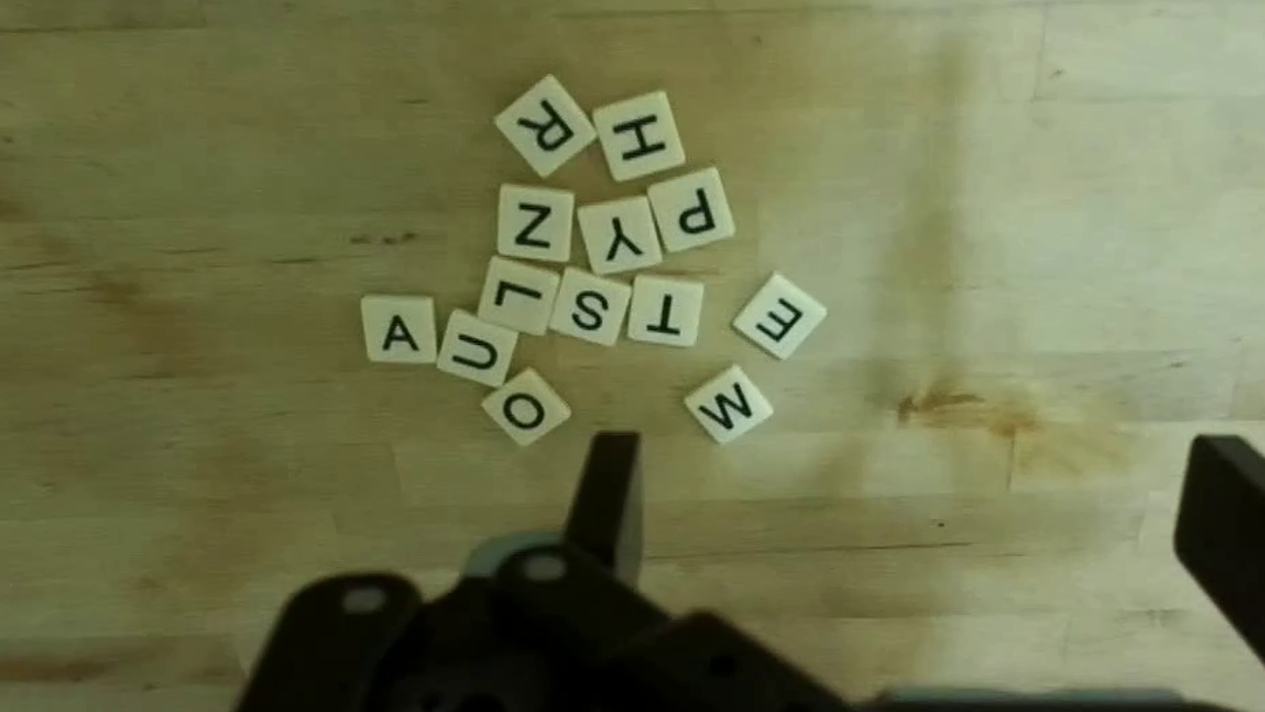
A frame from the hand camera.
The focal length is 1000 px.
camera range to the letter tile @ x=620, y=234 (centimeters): 25.8
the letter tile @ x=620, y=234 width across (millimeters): 18
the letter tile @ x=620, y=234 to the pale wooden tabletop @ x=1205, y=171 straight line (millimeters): 149
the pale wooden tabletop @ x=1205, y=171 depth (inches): 10.0
